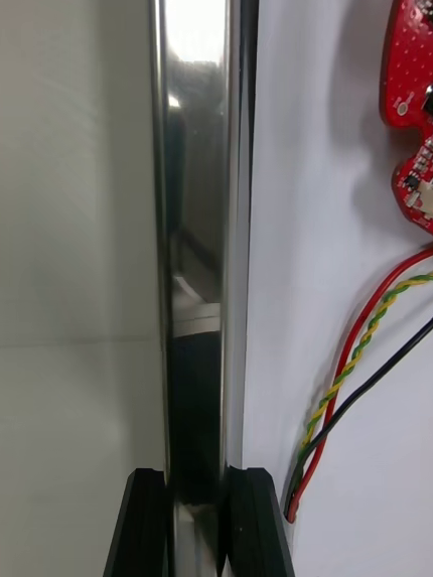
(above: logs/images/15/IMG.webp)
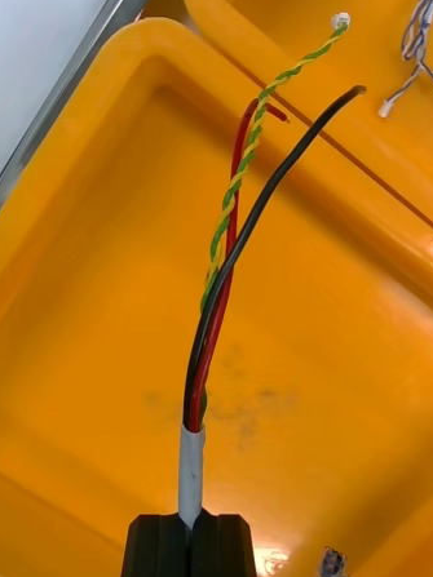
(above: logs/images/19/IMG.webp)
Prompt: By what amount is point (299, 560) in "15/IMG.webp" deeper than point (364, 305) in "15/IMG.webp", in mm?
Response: 33mm

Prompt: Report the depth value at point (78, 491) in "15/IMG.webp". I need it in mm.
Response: 128mm

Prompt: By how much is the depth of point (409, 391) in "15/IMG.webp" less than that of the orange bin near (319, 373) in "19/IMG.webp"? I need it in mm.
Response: 188mm

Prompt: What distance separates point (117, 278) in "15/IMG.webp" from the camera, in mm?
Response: 108mm

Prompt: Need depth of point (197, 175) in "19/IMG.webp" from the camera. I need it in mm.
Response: 288mm

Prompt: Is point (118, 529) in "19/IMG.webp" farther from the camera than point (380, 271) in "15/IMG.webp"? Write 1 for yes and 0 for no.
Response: 1

